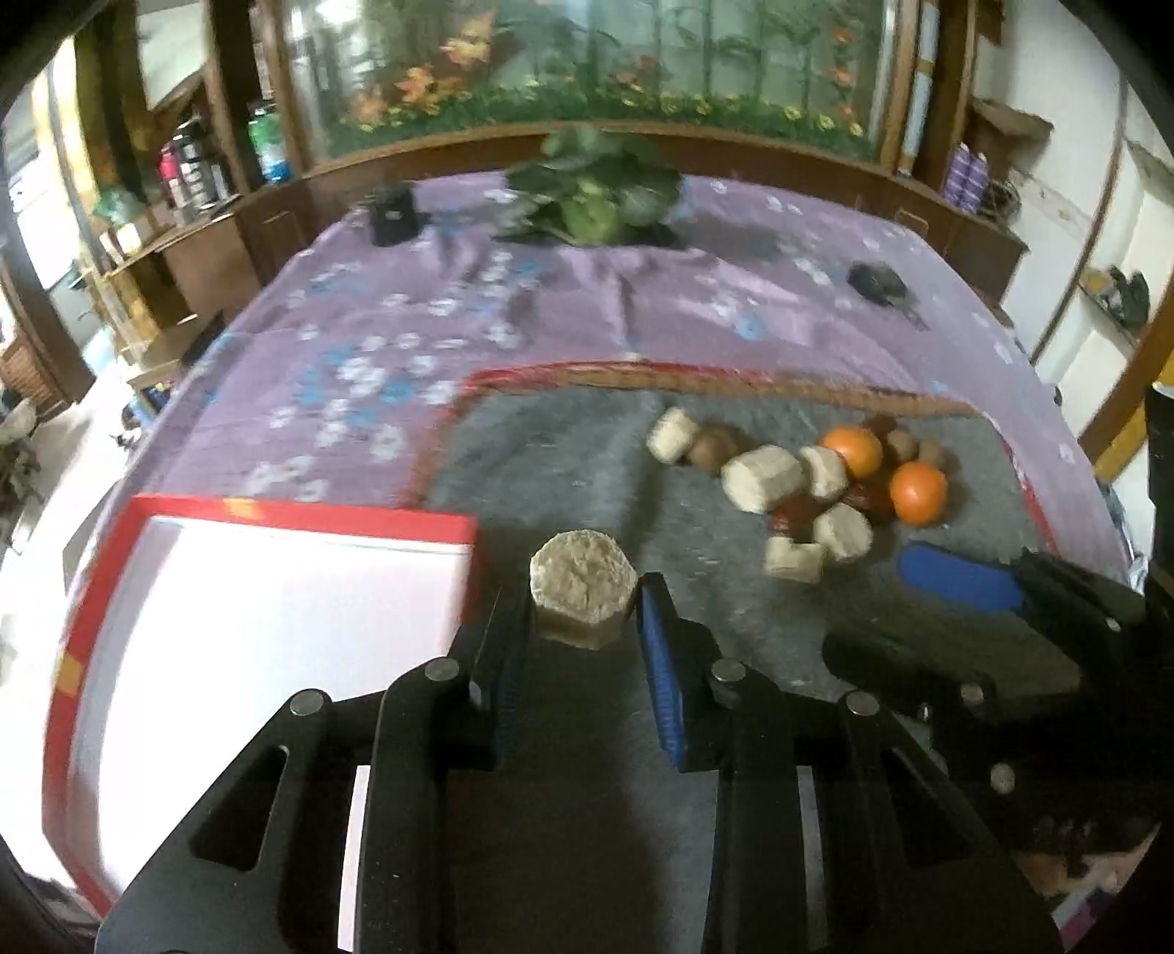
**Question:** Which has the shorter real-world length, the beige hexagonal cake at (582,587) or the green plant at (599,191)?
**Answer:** the beige hexagonal cake

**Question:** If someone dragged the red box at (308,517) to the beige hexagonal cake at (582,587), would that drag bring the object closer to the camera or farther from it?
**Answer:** closer

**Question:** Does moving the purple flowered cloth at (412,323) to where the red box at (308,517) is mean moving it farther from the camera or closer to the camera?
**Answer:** closer

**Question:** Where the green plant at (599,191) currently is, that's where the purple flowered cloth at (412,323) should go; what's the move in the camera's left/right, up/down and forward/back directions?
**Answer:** 5.6 inches right, 4.8 inches up, 0.5 inches forward

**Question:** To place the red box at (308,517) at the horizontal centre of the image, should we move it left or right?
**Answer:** right

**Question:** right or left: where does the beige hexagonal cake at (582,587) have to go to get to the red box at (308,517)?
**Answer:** left

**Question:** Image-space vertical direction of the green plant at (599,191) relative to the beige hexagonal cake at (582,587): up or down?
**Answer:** up

